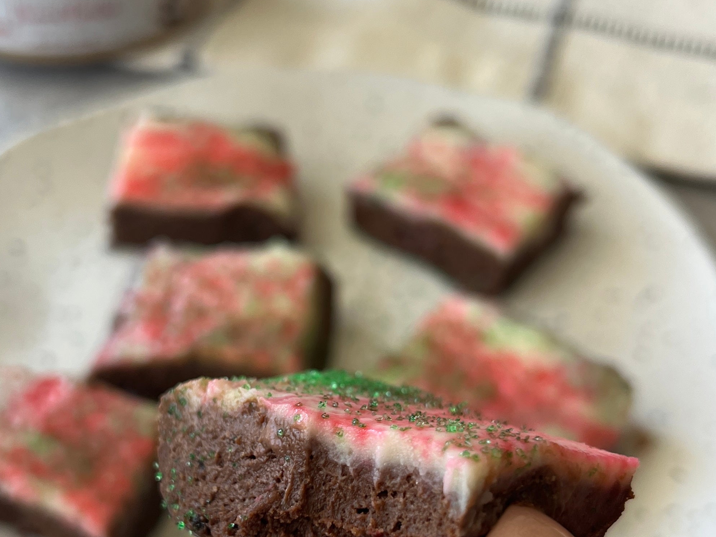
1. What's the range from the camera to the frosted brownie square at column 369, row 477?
approximately 6.4 in
